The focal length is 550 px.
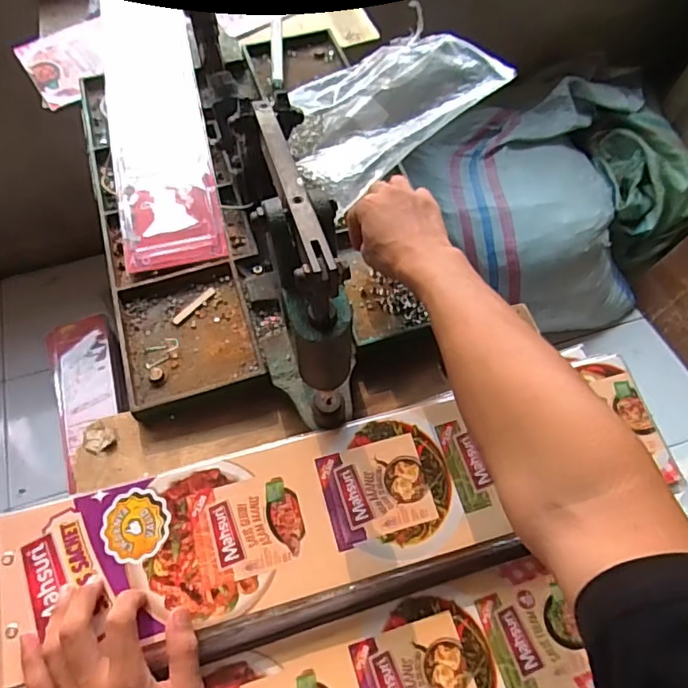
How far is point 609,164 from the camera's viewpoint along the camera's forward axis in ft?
4.741

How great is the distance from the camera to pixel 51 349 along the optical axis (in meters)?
1.327

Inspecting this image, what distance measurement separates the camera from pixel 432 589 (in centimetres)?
47.9

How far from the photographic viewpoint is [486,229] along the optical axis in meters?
1.249

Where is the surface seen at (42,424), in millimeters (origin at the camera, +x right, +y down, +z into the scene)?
(-735, 197, 1353)

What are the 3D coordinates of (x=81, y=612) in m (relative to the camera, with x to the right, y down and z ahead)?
(-0.189, 0.193, 0.399)

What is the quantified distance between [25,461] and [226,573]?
1077mm

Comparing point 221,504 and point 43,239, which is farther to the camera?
point 43,239

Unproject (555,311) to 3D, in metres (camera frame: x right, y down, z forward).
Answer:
(0.481, -0.075, 1.261)

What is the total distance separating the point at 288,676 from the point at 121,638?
13.8cm

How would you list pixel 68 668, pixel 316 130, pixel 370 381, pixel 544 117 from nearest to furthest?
pixel 68 668 → pixel 370 381 → pixel 316 130 → pixel 544 117

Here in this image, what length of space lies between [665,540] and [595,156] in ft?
4.770

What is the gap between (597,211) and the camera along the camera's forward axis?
1.284 m

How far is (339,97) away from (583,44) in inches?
42.24

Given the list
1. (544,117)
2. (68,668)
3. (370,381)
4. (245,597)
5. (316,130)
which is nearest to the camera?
(68,668)

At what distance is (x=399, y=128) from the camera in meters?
0.677

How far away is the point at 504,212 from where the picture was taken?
4.079ft

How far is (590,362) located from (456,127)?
39.48 inches

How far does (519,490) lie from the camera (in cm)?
30.6

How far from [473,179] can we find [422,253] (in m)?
0.916

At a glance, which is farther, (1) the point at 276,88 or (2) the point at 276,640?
(1) the point at 276,88

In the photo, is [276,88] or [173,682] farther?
[276,88]

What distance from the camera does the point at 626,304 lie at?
1433mm
